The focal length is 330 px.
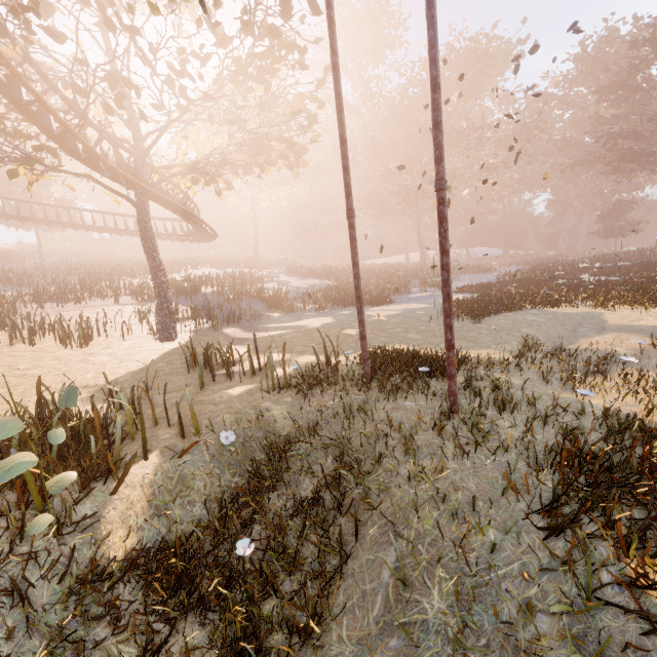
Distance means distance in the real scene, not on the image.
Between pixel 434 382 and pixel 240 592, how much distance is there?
5.02 meters

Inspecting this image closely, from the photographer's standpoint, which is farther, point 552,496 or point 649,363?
point 649,363

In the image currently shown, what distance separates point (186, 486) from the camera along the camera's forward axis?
205 inches

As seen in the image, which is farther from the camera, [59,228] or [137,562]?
[59,228]

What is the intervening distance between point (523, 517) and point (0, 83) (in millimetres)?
15506

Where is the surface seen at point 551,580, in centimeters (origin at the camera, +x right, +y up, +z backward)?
(202, -228, -297)

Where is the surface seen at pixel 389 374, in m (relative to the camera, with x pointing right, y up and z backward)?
(1.40, -1.05, -7.54)

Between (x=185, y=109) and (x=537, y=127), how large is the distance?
54.7m

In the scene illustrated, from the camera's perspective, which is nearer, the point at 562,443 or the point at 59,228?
the point at 562,443

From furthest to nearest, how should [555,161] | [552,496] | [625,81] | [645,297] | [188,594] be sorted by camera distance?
[555,161], [625,81], [645,297], [188,594], [552,496]

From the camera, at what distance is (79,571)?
3678 millimetres

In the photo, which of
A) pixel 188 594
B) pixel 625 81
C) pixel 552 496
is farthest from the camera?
pixel 625 81

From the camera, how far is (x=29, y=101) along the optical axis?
9102 millimetres

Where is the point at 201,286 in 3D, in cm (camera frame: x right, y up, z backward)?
(-1107, 363, -2867)

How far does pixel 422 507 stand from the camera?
4.03 meters

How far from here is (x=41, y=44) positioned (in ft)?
31.6

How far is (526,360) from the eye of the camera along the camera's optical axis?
8109 mm

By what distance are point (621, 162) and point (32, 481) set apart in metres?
57.0

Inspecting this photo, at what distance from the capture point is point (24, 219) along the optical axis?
27828mm

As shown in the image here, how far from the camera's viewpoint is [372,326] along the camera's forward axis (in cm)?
1450

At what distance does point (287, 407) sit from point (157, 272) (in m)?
10.9

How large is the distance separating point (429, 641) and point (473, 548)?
3.00 feet

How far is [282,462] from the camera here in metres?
5.54
